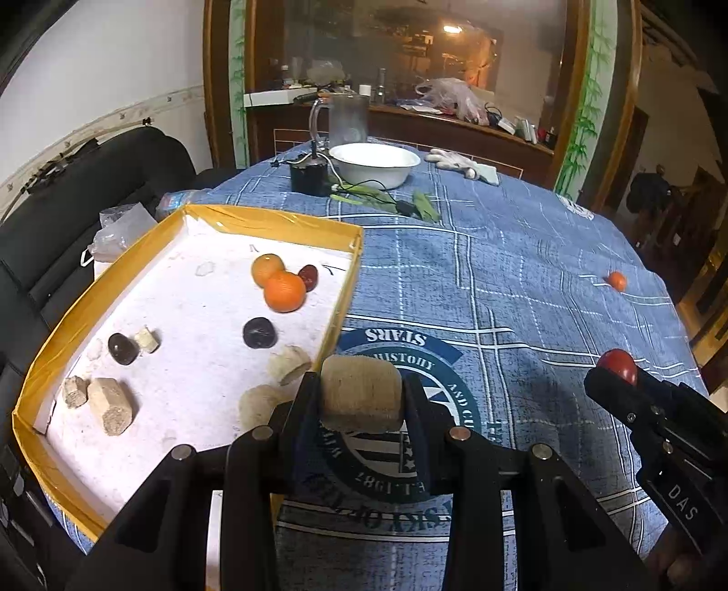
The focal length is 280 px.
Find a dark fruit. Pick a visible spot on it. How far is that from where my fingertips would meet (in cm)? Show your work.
Where the fingertips would meet: pixel (360, 380), depth ≈ 13.1 cm
Dark fruit: pixel (259, 333), depth ≈ 19.5 cm
Forward = object depth − fingertip depth = 19.5 − 13.1 = 6.4 cm
Right of the fingertips ≈ -7.4 cm
Down from the fingertips ≈ -1.6 cm
Total distance = √(forward² + right² + down²) = √(6.4² + (-7.4)² + (-1.6)²) = 9.9 cm
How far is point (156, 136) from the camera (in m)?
0.723
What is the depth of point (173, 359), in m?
0.184
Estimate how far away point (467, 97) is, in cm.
70.3
